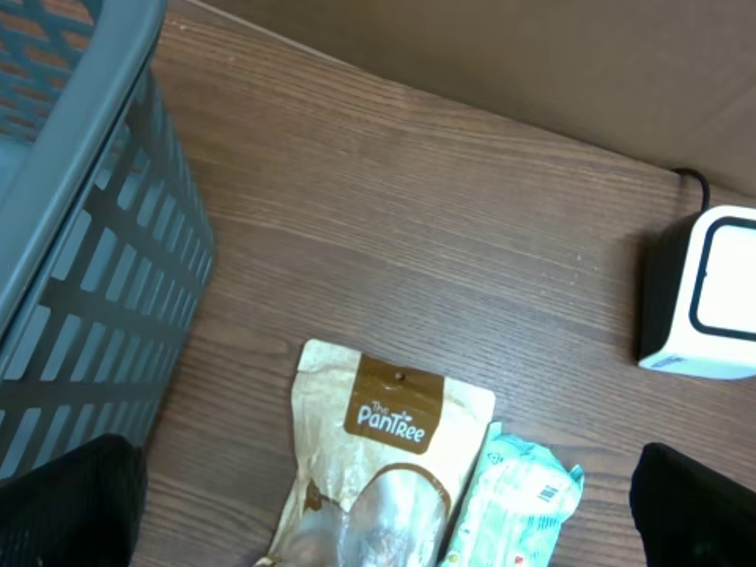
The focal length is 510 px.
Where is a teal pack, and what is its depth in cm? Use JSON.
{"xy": [525, 493], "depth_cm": 37.3}
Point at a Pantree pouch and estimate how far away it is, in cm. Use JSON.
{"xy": [391, 419], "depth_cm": 36.8}
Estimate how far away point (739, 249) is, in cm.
35.8
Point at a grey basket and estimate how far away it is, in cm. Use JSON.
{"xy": [48, 241], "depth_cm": 15.0}
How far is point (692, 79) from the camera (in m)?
0.364
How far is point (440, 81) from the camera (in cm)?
45.1
